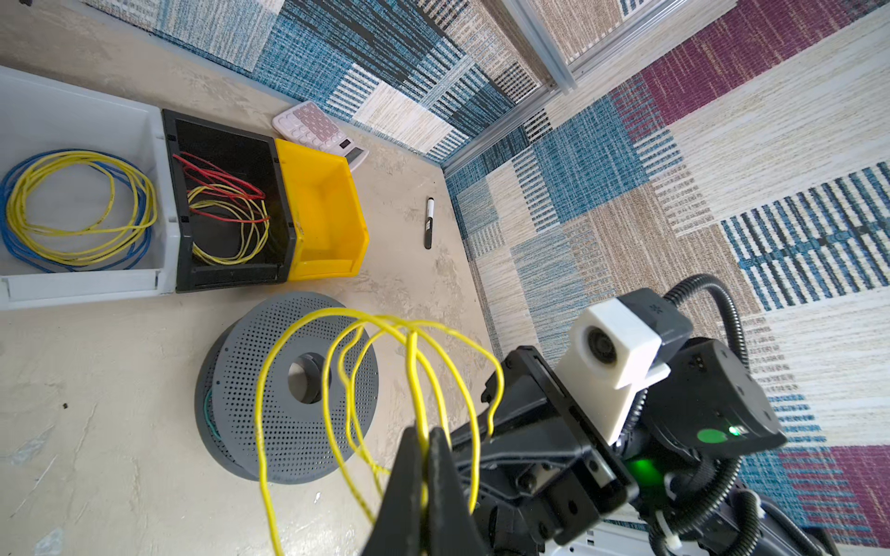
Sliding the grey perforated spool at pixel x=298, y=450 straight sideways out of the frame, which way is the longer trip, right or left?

right

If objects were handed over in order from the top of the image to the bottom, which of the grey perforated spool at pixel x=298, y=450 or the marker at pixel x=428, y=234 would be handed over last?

the grey perforated spool

